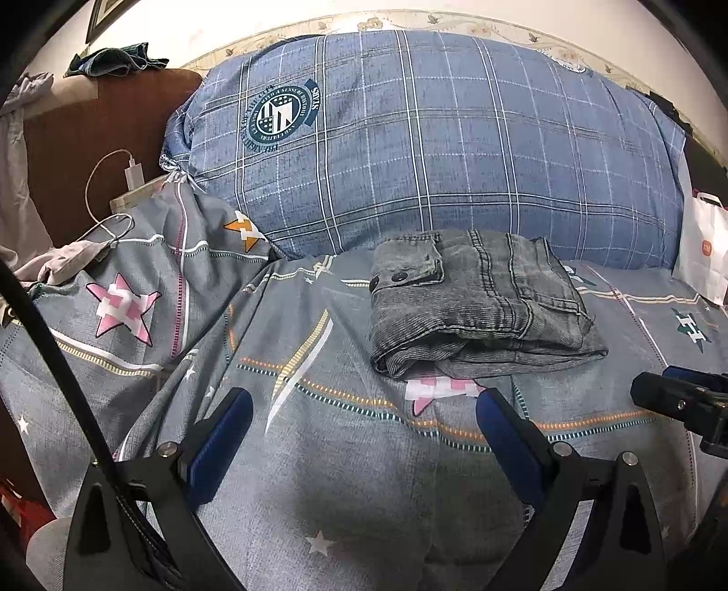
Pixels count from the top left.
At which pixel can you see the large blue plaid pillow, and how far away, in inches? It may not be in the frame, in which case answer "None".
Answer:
<432, 150>, 15.0 in
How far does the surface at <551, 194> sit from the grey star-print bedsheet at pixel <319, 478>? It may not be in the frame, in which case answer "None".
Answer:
20.3 in
